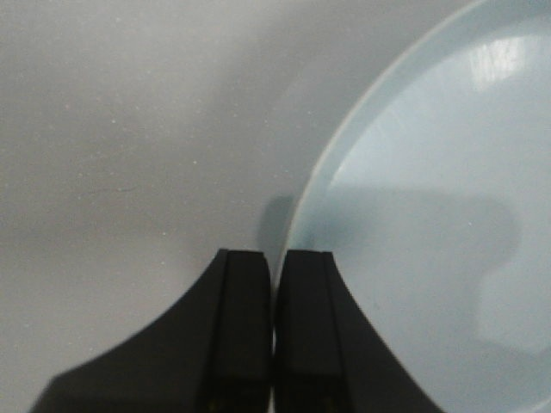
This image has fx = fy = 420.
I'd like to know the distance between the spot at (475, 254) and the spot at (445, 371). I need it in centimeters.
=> 4.7 cm
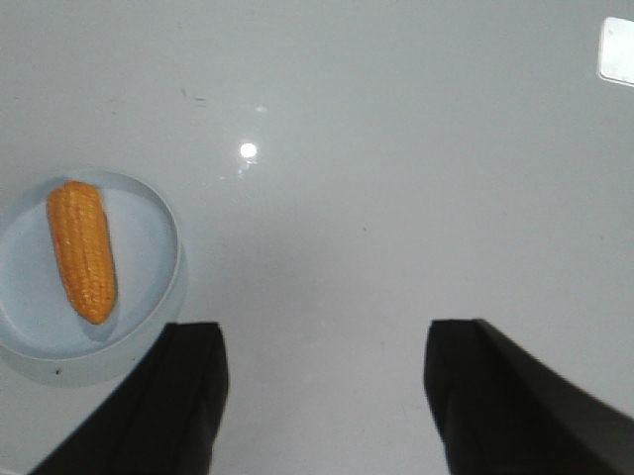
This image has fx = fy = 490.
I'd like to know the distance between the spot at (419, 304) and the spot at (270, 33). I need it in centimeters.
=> 35.6 cm
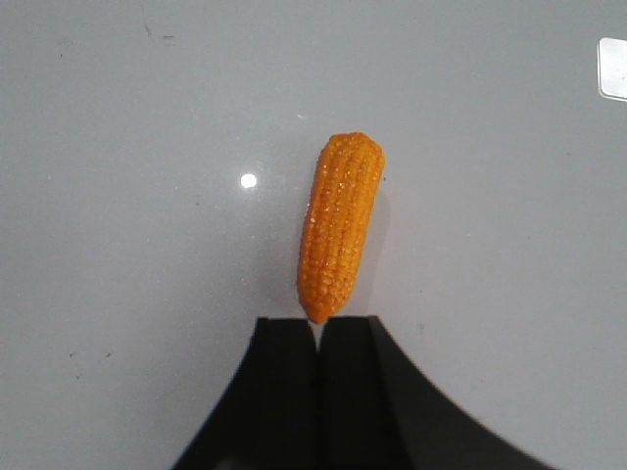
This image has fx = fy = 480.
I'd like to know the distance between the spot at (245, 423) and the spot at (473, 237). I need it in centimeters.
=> 29.6 cm
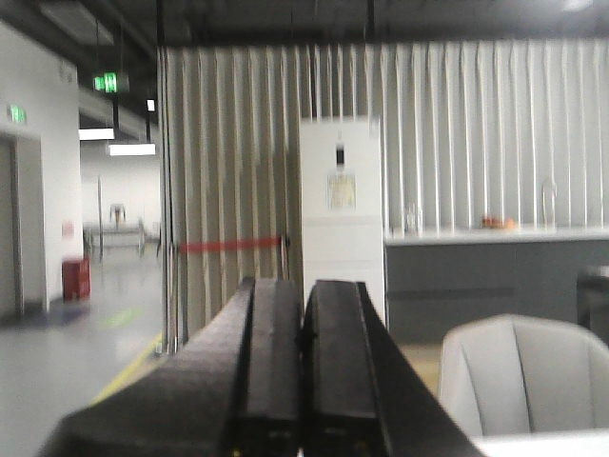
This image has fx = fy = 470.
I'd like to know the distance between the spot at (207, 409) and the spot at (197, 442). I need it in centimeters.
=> 0.6 cm
